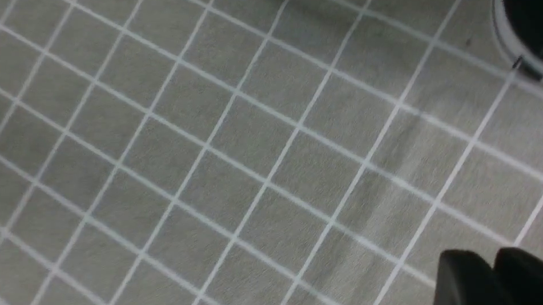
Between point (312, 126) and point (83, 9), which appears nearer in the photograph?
point (312, 126)

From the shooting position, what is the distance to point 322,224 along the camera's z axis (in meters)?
0.318

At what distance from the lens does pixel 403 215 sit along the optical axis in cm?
30.7

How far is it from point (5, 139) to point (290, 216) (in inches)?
8.83

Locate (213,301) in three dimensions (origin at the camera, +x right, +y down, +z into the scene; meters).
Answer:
(-0.037, 0.095, 0.327)

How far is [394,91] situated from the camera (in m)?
0.320

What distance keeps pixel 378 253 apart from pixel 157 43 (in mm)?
207

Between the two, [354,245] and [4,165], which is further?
[4,165]

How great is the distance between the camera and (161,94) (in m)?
0.360

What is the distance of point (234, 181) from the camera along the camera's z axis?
33.7cm

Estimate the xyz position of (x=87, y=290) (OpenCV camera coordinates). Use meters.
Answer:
(-0.124, 0.093, 0.349)

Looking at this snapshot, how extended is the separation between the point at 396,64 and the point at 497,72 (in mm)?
58

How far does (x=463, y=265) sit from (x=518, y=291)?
10mm

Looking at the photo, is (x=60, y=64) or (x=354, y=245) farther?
(x=60, y=64)

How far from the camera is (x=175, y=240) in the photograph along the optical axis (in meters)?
0.340

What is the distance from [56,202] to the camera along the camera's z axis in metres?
0.368

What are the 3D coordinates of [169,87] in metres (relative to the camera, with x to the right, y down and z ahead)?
(-0.070, -0.045, 0.360)

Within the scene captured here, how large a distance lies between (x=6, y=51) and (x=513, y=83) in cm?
35.7

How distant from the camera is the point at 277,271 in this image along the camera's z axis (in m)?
0.321

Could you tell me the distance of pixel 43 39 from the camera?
39.3 centimetres

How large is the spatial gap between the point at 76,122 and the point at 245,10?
0.474 feet
